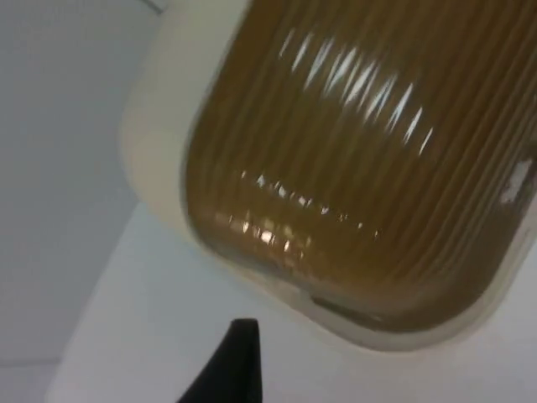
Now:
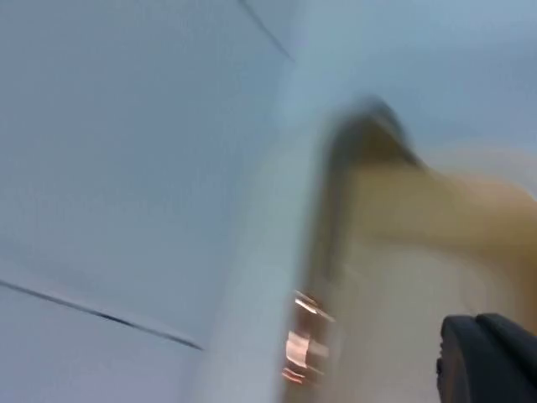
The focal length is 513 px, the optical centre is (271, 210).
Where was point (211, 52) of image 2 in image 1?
out of view
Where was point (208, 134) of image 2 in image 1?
out of view
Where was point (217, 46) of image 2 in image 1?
out of view
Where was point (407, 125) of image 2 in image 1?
out of view
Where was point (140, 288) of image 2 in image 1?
out of view
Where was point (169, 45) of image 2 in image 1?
out of view
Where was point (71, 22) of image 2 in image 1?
out of view
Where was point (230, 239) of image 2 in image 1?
out of view
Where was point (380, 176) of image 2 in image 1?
out of view
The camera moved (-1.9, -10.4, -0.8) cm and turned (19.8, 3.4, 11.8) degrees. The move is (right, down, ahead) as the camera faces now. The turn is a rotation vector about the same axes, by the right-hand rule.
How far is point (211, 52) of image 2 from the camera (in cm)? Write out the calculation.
In image 1: out of view, so can't triangulate
Depth ≈ 63.1 cm
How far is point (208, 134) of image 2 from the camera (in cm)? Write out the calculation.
In image 1: out of view, so can't triangulate
Depth ≈ 63.4 cm
